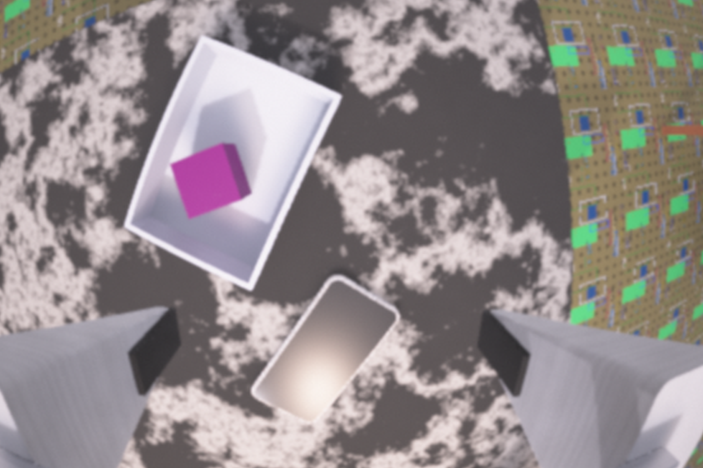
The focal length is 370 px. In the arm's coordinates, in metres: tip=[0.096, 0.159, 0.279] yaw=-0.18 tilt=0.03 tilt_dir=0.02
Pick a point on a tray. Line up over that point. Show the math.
Tray: pixel (264, 149)
Spot straight below the gripper: (323, 214)
Error right in the image ≈ -0.049 m
Error up in the image ≈ 0.055 m
Image right, in the arm's axes = (cos(yaw), sin(yaw)) = (cos(-0.18), sin(-0.18)) = (0.984, -0.179)
Image up, in the arm's axes = (-sin(yaw), cos(yaw)) = (0.179, 0.984)
Move = error right × image right + error up × image up = -0.049 × (0.984, -0.179) + 0.055 × (0.179, 0.984) = (-0.038, 0.063) m
Goal = tip + move = (0.096, 0.159) + (-0.038, 0.063) = (0.058, 0.222) m
Distance to move = √((-0.038)² + 0.063²) = 0.074 m
Lined up before the move (within 0.02 m)? 0.074 ≥ 0.02, so no
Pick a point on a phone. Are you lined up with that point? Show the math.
Phone: pixel (325, 350)
Spot straight below the gripper: (323, 214)
Error right in the image ≈ 0.001 m
Error up in the image ≈ -0.123 m
Image right, in the arm's axes = (cos(yaw), sin(yaw)) = (cos(-0.18), sin(-0.18)) = (0.984, -0.179)
Image up, in the arm's axes = (-sin(yaw), cos(yaw)) = (0.179, 0.984)
Move = error right × image right + error up × image up = 0.001 × (0.984, -0.179) + (-0.123) × (0.179, 0.984) = (-0.021, -0.121) m
Goal = tip + move = (0.096, 0.159) + (-0.021, -0.121) = (0.075, 0.038) m
Distance to move = √((-0.021)² + (-0.121)²) = 0.123 m
Lined up (within 0.02 m)? 0.123 ≥ 0.02, so no
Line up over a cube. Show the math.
Cube: pixel (211, 178)
Spot straight below the gripper: (323, 214)
Error right in the image ≈ -0.080 m
Error up in the image ≈ 0.034 m
Image right, in the arm's axes = (cos(yaw), sin(yaw)) = (cos(-0.18), sin(-0.18)) = (0.984, -0.179)
Image up, in the arm's axes = (-sin(yaw), cos(yaw)) = (0.179, 0.984)
Move = error right × image right + error up × image up = -0.080 × (0.984, -0.179) + 0.034 × (0.179, 0.984) = (-0.073, 0.048) m
Goal = tip + move = (0.096, 0.159) + (-0.073, 0.048) = (0.023, 0.207) m
Distance to move = √((-0.073)² + 0.048²) = 0.087 m
Lined up before the move (within 0.02 m)? 0.087 ≥ 0.02, so no
